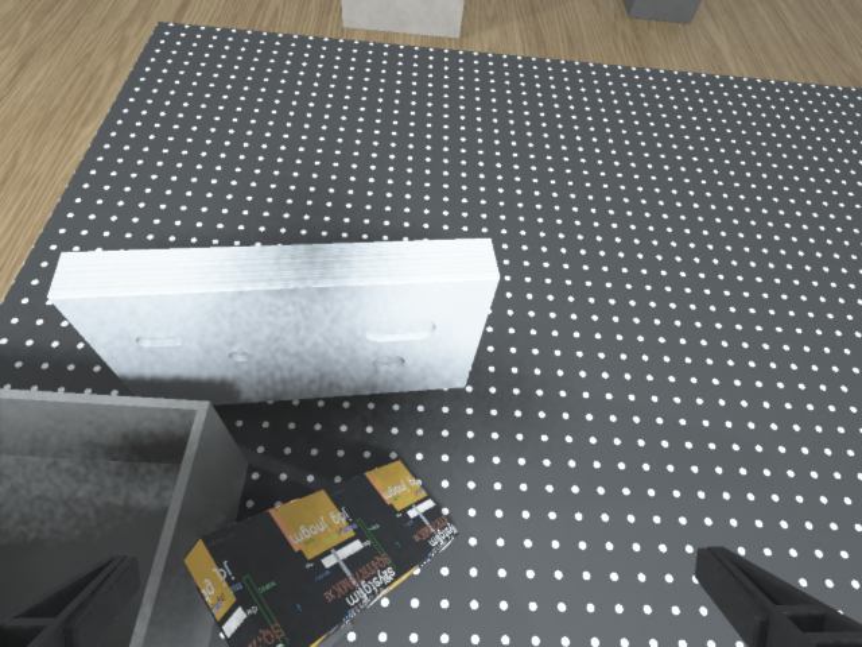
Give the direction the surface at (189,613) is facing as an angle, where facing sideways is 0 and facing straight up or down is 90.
0 deg
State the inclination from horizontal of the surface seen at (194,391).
90 deg
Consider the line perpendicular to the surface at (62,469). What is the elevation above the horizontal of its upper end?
90 deg
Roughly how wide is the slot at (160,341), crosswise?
0.8 centimeters
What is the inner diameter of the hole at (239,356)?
0.9 centimeters
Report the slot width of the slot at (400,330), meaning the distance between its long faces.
1.6 centimeters
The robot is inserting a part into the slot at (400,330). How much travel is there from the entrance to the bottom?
0.3 centimeters
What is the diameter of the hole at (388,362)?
1.5 centimeters
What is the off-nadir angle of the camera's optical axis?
33 deg
